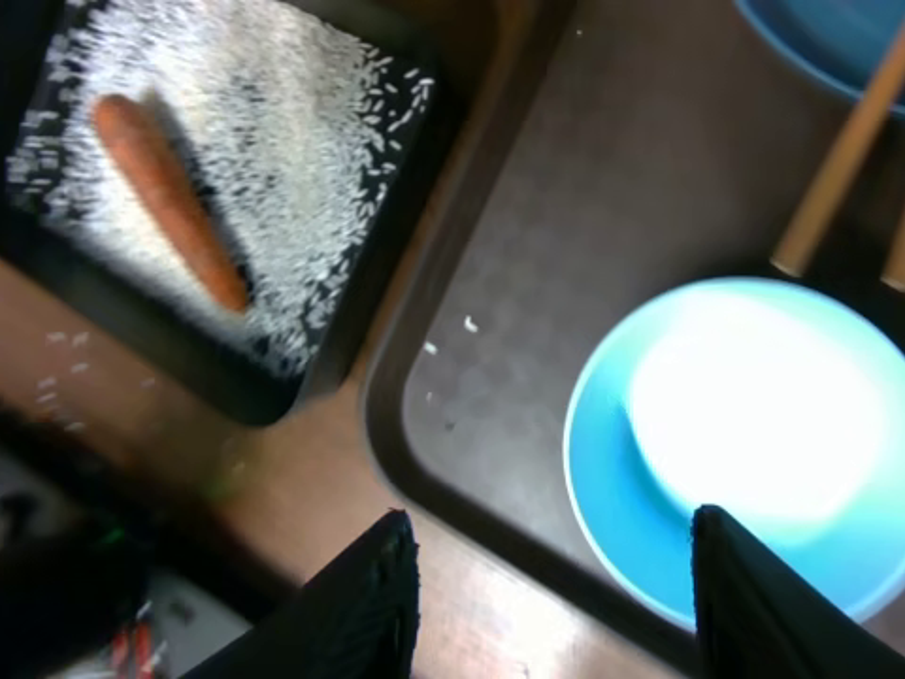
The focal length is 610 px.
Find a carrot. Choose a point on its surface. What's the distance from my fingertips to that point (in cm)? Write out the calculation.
Where the fingertips would meet: pixel (539, 561), depth ≈ 9.5 cm
Carrot: pixel (134, 142), depth ≈ 29.7 cm
Ahead = object depth - fingertip depth = 29.7 - 9.5 = 20.2 cm
Right of the fingertips ≈ -19.9 cm
Down from the fingertips ≈ -13.0 cm
Total distance = sqrt(ahead^2 + right^2 + down^2) = sqrt(20.2^2 + (-19.9)^2 + (-13.0)^2) = 31.2 cm
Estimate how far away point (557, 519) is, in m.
0.27
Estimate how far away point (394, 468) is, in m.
0.28
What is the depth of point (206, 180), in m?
0.31
